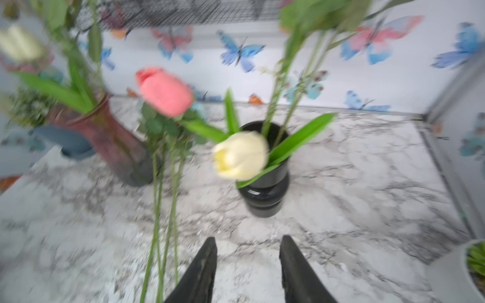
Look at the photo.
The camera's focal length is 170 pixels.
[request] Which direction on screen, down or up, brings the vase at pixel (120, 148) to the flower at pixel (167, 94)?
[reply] Up
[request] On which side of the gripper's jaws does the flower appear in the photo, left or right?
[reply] Left
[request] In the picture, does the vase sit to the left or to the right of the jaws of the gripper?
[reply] Left
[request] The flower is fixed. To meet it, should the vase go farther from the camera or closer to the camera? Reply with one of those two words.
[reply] Closer
